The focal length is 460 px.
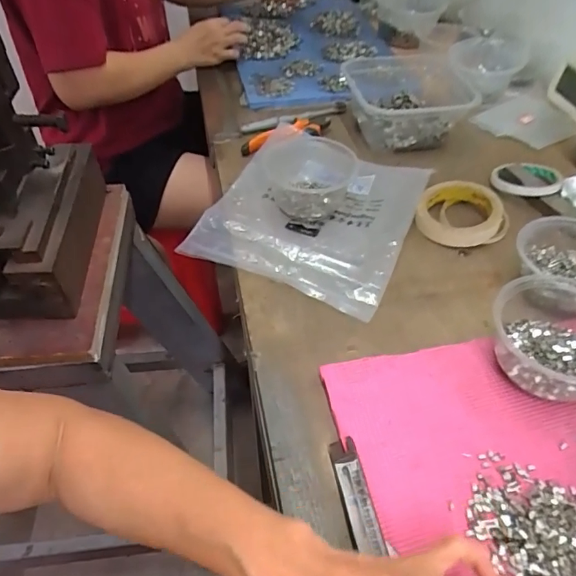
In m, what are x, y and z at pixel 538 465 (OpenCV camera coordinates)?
(0.198, 0.141, 0.367)

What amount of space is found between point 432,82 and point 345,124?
0.539ft

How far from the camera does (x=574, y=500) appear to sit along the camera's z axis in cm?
34.9

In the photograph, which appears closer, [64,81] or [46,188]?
[46,188]

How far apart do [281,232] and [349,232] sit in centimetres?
8.3

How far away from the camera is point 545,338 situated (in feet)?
1.388

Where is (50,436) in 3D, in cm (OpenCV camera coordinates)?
(-15.9, 10.0, 31.1)

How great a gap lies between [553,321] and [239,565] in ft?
1.196

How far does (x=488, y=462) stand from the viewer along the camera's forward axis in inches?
14.52

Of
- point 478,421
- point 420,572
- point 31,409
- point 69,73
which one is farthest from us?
point 69,73

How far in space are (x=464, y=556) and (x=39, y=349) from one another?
0.435 metres

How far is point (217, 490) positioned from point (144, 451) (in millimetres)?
58

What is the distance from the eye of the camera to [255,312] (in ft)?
1.596

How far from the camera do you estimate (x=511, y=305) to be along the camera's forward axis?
17.45 inches

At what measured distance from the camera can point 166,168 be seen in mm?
857

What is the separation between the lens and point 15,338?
0.498m

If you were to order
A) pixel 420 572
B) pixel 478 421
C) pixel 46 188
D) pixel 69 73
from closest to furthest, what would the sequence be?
1. pixel 420 572
2. pixel 478 421
3. pixel 46 188
4. pixel 69 73

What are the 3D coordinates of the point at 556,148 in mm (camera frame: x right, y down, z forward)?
(399, -208, 690)

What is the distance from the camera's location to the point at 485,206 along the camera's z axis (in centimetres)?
57.8

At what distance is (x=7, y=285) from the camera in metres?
0.475

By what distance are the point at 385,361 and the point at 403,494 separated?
4.62 inches

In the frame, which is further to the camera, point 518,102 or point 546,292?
point 518,102

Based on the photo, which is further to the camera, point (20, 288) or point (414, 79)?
point (414, 79)
